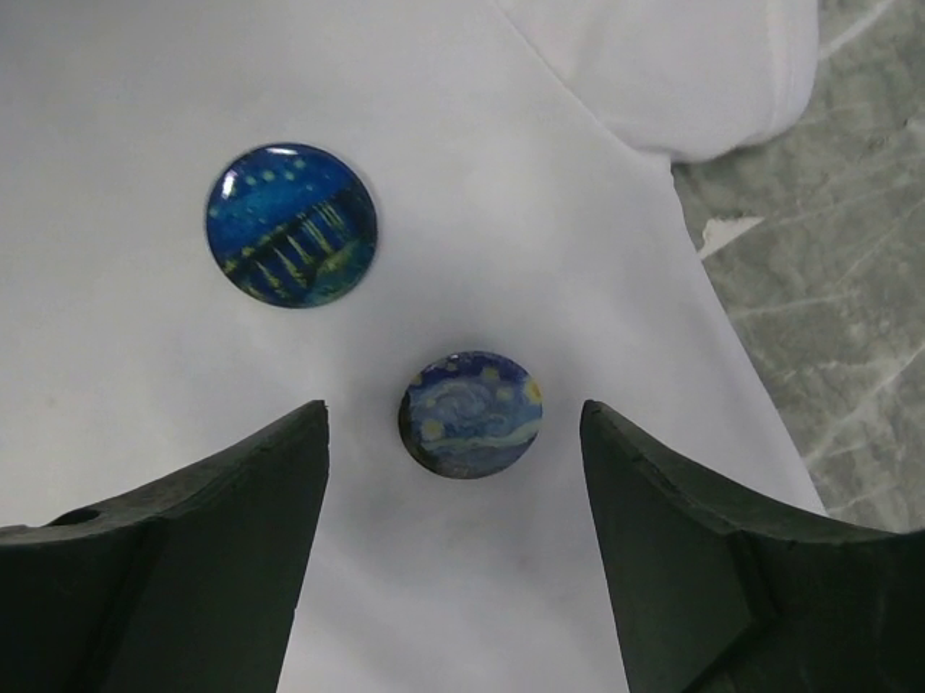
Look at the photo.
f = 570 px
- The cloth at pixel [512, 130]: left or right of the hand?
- Right.
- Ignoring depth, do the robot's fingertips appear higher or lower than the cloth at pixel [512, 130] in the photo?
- Lower.
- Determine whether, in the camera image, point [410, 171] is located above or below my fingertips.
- Above.
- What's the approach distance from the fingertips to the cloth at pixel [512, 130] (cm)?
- ~6.5 centimeters.
